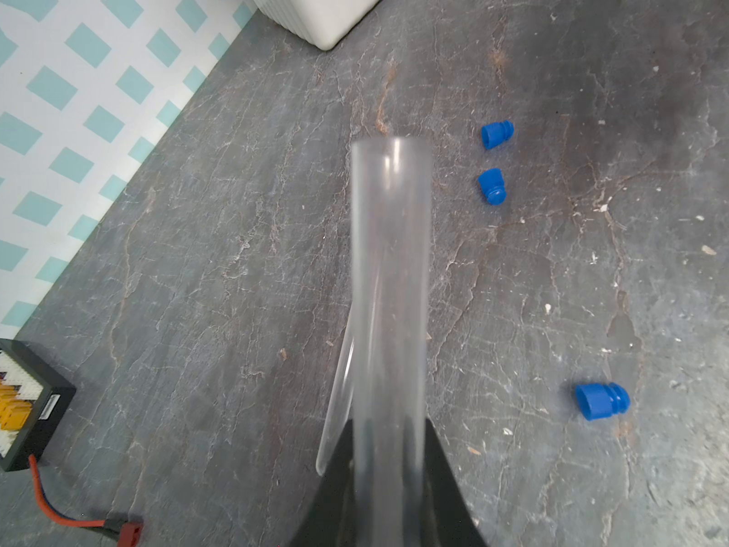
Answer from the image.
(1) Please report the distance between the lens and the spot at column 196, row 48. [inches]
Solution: 17.5
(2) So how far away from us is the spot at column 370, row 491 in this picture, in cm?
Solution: 6.6
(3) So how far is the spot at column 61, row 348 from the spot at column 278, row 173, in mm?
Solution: 285
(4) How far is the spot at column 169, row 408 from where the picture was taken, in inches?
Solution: 10.4
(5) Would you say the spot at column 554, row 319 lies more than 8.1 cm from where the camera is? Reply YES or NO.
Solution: YES
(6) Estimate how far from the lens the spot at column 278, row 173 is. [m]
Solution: 0.309
